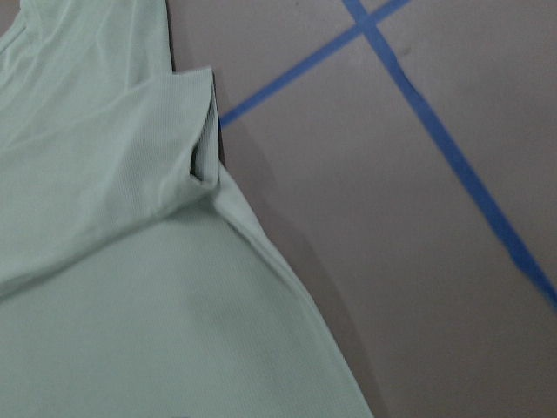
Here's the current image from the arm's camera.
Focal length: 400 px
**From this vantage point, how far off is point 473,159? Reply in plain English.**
Point 473,159 is at a depth of 24.1 centimetres.

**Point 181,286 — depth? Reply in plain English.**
The z-distance from the camera to point 181,286 is 30.8 centimetres.

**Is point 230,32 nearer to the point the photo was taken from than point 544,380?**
No

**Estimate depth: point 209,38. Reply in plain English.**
Measured from the camera, point 209,38 is 34.4 centimetres away.

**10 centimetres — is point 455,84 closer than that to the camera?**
No

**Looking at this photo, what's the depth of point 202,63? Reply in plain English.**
In camera coordinates, point 202,63 has a depth of 34.2 centimetres.

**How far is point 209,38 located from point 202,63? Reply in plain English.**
Between point 209,38 and point 202,63, the distance is 2.2 centimetres.

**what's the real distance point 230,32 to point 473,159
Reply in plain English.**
The straight-line distance between point 230,32 and point 473,159 is 21.8 centimetres.

